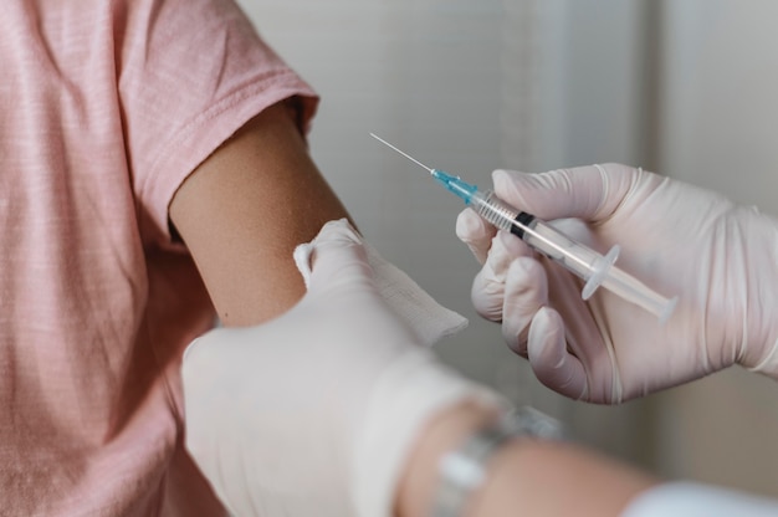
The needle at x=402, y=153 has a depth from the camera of 40.2 centimetres.
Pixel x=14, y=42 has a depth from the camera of 38.8 centimetres.
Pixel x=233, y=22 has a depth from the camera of 40.8 centimetres.
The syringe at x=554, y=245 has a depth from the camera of 37.0 centimetres.
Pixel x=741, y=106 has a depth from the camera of 43.5 centimetres.
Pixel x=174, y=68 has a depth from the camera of 39.0 centimetres.
